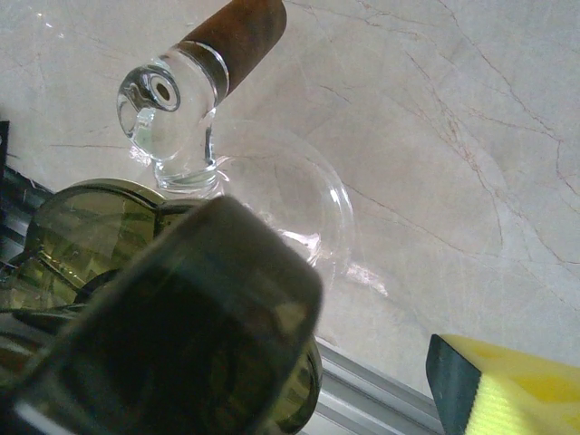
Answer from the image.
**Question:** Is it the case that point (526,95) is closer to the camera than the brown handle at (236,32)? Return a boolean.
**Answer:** False

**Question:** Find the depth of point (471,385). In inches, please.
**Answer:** 2.8in or so.

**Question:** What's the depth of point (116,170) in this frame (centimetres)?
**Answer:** The camera is 21.4cm from point (116,170).

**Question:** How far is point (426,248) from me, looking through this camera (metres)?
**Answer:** 0.194m.

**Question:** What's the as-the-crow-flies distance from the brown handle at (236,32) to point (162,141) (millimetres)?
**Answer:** 47mm

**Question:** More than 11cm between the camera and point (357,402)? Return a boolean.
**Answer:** True

